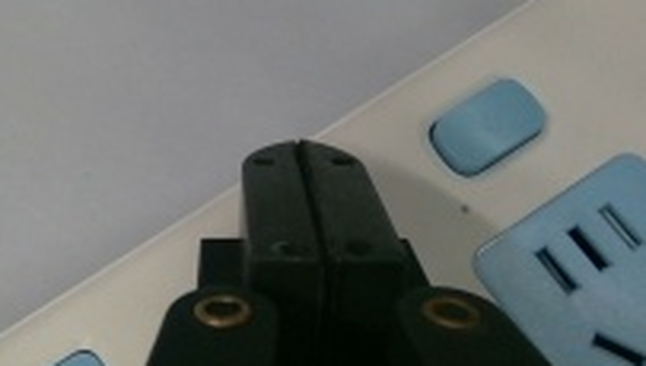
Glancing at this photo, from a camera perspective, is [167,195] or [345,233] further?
[167,195]

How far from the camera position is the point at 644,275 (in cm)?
11.5

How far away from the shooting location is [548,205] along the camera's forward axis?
0.118 meters

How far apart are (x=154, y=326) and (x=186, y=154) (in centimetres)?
4.8

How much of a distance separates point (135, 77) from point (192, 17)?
0.020 metres

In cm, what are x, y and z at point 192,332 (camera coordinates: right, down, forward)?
(-1.3, 1.4, 6.7)

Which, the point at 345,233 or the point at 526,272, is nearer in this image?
the point at 345,233

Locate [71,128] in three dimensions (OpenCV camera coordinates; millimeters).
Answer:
(-57, -12, 150)

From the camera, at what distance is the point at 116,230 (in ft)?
0.468

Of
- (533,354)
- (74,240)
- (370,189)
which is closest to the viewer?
(533,354)

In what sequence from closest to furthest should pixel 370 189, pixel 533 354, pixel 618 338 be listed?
pixel 533 354
pixel 370 189
pixel 618 338

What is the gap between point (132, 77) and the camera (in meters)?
0.154

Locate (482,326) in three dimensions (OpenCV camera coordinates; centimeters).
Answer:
(1.5, 1.4, 7.1)

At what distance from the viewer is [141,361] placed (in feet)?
0.357

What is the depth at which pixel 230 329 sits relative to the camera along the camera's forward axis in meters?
0.068

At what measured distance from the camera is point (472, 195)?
11.8cm

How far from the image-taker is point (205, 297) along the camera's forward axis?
0.072 meters

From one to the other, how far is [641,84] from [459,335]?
7.6 centimetres

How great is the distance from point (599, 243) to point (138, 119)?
0.309 ft

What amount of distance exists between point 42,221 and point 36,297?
16 mm

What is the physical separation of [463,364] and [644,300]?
0.200 ft

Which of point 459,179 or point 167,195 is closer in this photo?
point 459,179

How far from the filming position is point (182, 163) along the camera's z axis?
0.487ft
